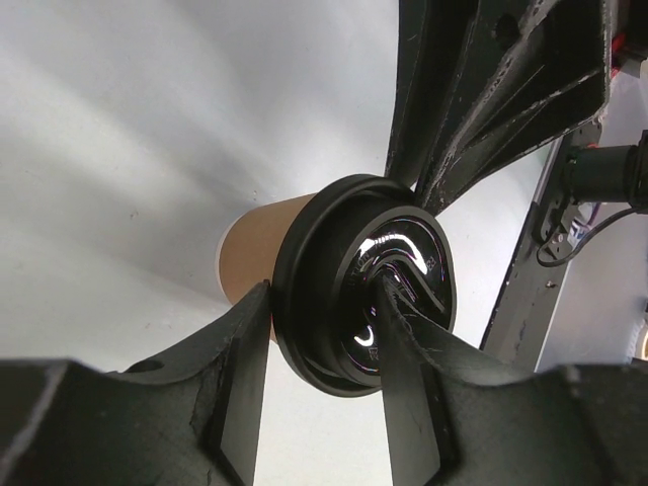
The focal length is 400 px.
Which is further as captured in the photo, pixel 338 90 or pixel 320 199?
pixel 338 90

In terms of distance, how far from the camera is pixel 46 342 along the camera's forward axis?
0.171m

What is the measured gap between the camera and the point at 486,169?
0.536ft

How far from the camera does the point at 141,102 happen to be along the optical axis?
0.186 meters

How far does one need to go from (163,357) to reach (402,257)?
3.68 inches

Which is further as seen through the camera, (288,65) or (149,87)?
(288,65)

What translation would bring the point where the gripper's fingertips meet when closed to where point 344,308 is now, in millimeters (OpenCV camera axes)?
(8, 3, -15)

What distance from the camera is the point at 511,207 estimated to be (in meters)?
0.407

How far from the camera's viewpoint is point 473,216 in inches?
14.39

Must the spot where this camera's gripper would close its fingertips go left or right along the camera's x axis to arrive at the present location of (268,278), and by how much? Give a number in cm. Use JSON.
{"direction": "left", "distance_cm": 2.1}

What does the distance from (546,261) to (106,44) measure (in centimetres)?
45.6

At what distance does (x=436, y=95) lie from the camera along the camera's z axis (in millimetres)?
152

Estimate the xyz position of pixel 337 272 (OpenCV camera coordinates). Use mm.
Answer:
(3, 9, 128)

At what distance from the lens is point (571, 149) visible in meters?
0.456

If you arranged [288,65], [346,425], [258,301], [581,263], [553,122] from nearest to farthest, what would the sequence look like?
[258,301]
[553,122]
[288,65]
[346,425]
[581,263]

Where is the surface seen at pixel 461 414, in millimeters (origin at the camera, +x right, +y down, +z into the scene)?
(19, 23, 54)

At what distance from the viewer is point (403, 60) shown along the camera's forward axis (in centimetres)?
14.7

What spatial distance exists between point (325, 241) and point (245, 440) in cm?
6.5

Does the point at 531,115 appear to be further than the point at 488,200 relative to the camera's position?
No

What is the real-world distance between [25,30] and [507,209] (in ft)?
1.297

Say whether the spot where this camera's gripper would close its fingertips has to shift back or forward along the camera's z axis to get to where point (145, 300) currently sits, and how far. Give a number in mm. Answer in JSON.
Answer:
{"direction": "forward", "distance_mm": 45}

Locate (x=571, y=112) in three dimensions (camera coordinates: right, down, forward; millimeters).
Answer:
(92, -50, 147)

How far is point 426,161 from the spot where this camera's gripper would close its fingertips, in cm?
6.4

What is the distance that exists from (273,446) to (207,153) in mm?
183

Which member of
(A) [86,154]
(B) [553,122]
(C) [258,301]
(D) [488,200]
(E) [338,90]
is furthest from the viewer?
(D) [488,200]

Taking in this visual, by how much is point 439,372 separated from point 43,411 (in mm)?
58

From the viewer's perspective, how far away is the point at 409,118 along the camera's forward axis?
0.155 meters
